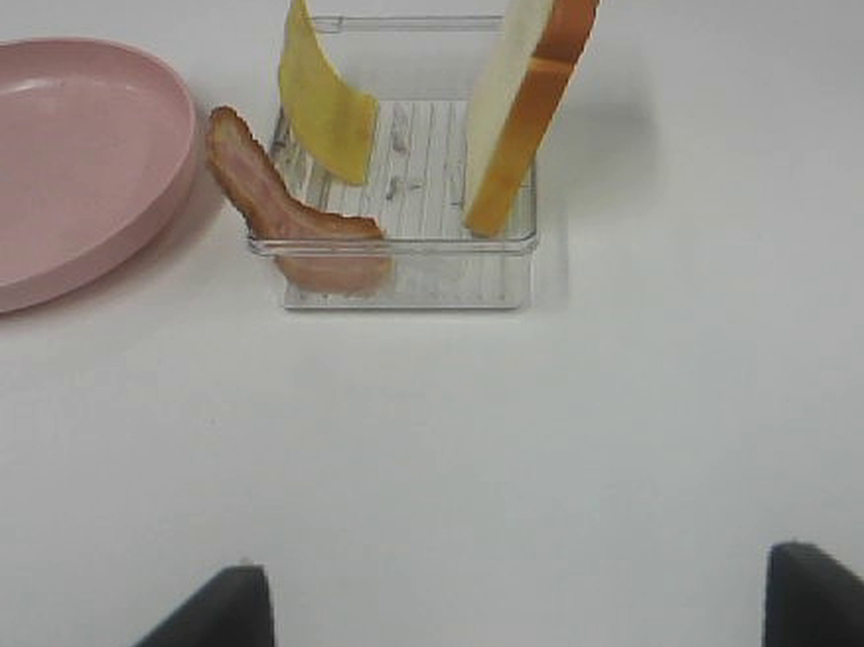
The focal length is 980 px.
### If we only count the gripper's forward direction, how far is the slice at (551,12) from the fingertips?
12.8 in

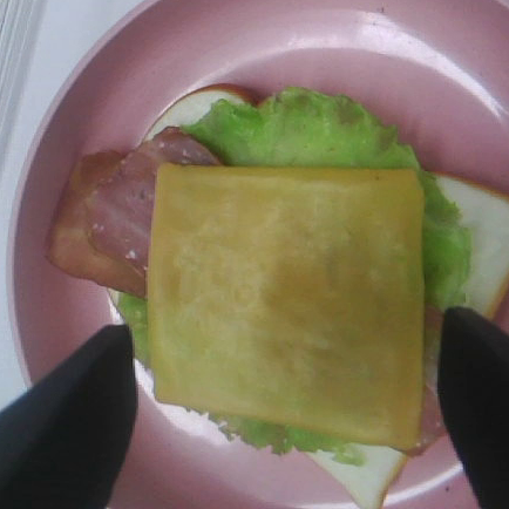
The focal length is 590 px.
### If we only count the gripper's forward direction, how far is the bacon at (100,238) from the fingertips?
3.2 in

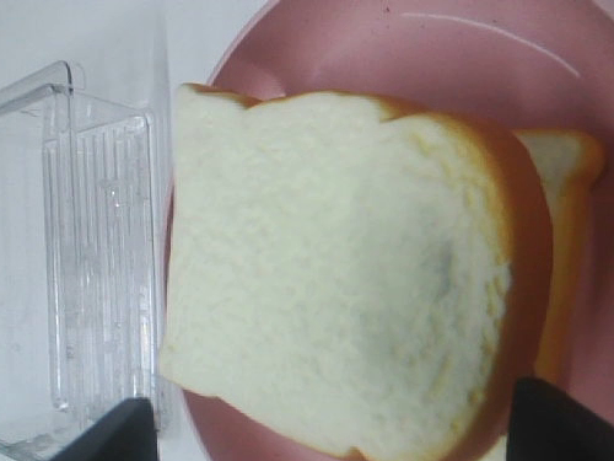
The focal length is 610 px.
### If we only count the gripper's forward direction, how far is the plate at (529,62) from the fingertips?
3.2 in

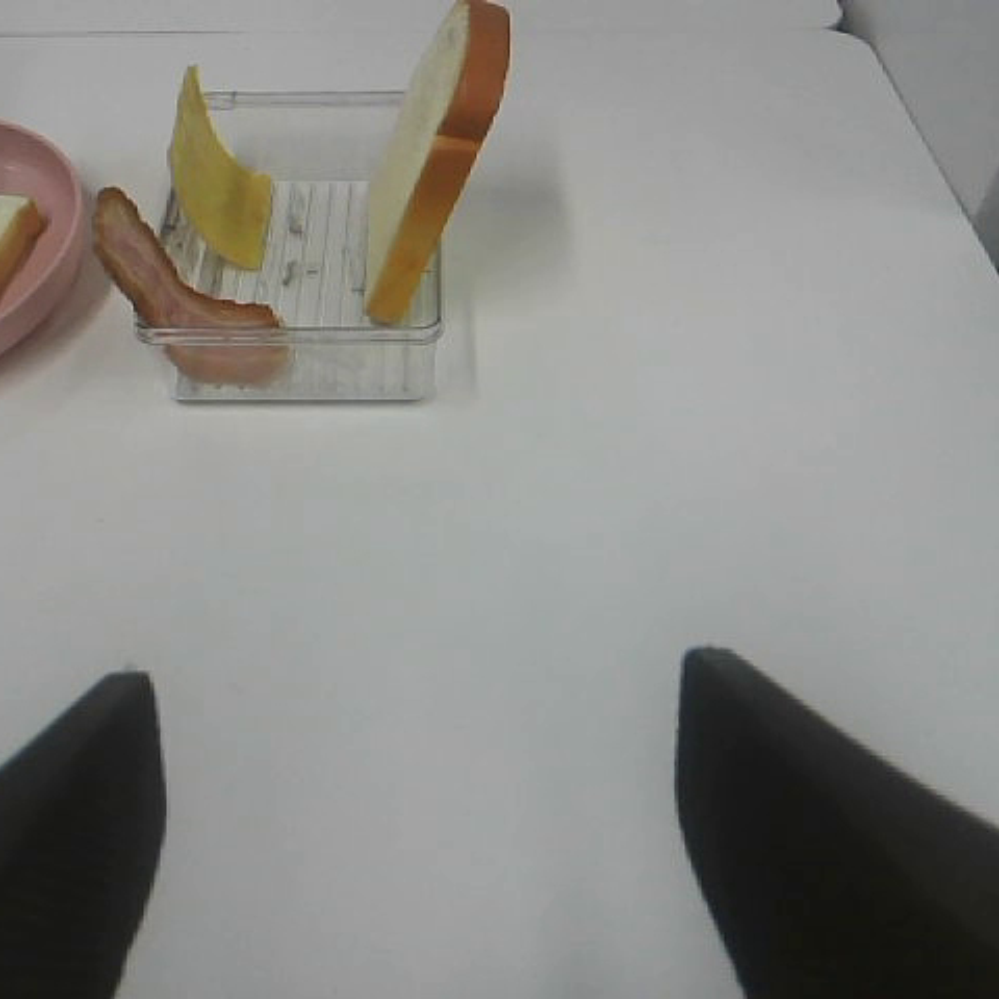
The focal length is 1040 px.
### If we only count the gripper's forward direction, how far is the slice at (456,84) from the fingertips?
12.9 in

